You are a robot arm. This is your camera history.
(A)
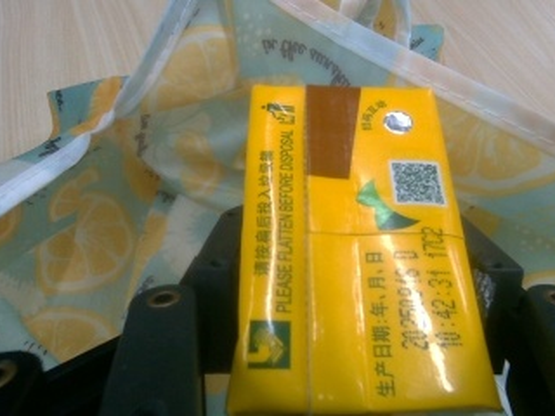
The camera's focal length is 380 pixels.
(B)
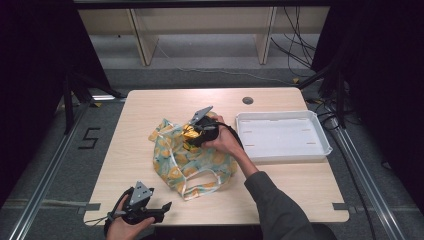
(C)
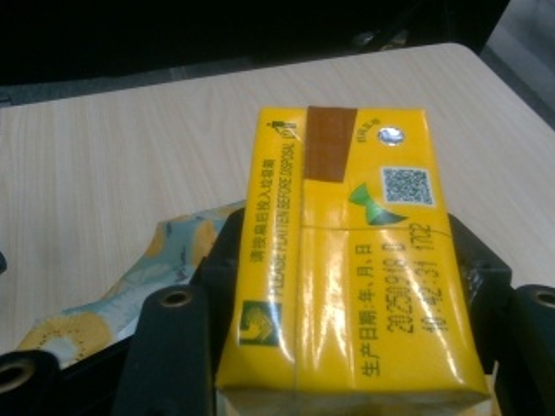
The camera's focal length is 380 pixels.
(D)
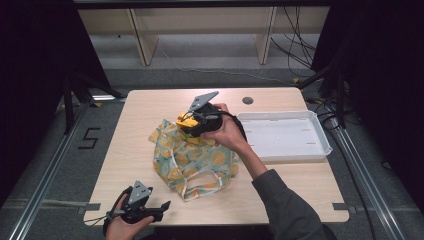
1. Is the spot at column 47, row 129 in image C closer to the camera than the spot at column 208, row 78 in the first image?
No.
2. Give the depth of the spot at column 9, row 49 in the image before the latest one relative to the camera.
Approximately 23.7 in.
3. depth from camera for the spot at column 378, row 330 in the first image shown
Approximately 2.4 in.
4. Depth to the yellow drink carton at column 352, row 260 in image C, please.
Approximately 2.8 in.
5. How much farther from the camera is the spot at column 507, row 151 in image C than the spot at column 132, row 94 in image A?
9.3 in.
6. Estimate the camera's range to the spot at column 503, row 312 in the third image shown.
Approximately 2.7 in.
